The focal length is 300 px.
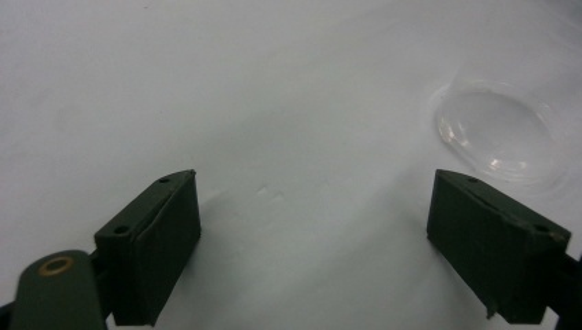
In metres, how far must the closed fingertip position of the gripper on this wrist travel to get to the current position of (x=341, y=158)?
0.014

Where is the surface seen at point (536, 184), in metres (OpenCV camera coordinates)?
(0.094, 0.008, 0.113)

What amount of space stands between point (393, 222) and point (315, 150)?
1.55 inches

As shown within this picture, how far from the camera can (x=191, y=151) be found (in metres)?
0.116

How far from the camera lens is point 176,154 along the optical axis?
11.6cm

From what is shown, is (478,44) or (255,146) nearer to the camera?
(255,146)

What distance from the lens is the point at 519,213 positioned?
64 mm

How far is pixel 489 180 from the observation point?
0.113 meters

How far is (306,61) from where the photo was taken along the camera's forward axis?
143mm

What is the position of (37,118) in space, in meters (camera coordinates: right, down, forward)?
(-0.105, -0.019, 0.123)

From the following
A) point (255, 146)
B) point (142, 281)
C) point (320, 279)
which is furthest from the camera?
point (255, 146)

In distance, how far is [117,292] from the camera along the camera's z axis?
2.40 inches

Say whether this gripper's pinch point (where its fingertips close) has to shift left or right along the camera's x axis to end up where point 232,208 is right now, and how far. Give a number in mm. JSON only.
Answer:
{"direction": "left", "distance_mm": 31}

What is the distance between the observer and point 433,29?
0.518ft

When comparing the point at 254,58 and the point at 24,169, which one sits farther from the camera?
the point at 254,58

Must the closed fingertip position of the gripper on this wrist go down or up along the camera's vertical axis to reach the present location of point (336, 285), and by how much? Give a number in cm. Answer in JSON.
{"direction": "down", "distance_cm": 3.2}

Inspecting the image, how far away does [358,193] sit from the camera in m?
0.110

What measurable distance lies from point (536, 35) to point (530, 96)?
0.164 feet

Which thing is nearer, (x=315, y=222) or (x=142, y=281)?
(x=142, y=281)

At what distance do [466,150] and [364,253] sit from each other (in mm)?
61

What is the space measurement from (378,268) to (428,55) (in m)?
0.110

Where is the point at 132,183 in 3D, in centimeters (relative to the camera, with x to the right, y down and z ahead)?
(-5.8, 0.7, 10.9)

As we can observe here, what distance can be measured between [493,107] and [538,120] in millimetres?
19

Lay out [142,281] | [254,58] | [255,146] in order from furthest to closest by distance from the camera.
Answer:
[254,58] > [255,146] > [142,281]

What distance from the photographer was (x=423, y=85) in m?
0.137

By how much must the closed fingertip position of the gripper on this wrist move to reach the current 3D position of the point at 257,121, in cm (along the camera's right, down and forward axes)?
(-2.4, -2.4, 1.2)

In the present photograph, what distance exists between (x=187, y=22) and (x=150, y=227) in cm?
13.0
